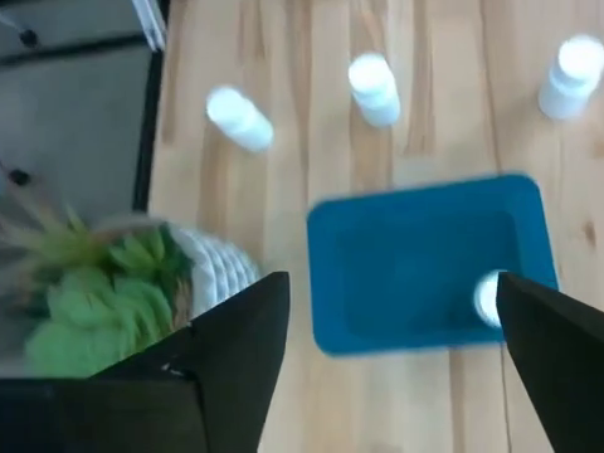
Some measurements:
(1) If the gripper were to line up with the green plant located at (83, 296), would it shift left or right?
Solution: The green plant located at (83, 296)? left.
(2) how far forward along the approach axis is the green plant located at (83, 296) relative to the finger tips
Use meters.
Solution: 0.128 meters from the fingertips.
